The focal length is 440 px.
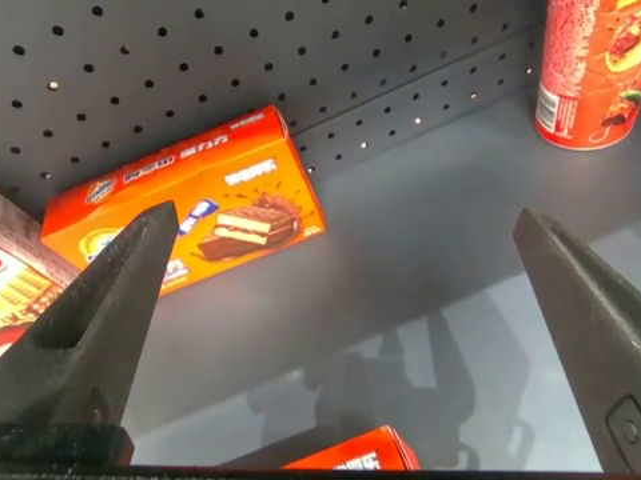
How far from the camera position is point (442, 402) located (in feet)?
0.819

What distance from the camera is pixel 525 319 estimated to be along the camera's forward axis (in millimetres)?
265

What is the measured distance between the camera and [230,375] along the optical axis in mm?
292

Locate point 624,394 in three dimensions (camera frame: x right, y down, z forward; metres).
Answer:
(0.054, 0.028, 0.079)

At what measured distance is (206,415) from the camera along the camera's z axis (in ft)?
0.915

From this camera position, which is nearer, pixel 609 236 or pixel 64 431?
pixel 64 431

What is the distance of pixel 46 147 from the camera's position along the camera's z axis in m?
0.272

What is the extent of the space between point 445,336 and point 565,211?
0.122m

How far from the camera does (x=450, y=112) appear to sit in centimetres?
36.4

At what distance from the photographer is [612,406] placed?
3.24 inches

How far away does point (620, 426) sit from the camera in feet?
0.263

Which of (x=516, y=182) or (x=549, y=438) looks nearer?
(x=549, y=438)

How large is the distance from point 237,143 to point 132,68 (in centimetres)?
7.4

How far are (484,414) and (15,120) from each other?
316mm

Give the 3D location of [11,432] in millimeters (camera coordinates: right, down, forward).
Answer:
(-43, 27, 60)

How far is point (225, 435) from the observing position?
268 mm

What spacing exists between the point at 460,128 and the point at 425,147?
1.30 inches

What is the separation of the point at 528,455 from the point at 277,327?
0.544 ft

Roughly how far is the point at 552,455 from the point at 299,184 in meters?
0.211

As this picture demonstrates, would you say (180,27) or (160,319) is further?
(160,319)

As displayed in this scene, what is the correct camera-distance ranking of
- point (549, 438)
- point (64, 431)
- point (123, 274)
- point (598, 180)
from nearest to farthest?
point (64, 431), point (123, 274), point (549, 438), point (598, 180)

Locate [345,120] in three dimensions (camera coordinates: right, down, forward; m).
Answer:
(0.019, -0.091, 0.336)

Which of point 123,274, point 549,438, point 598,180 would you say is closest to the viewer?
point 123,274
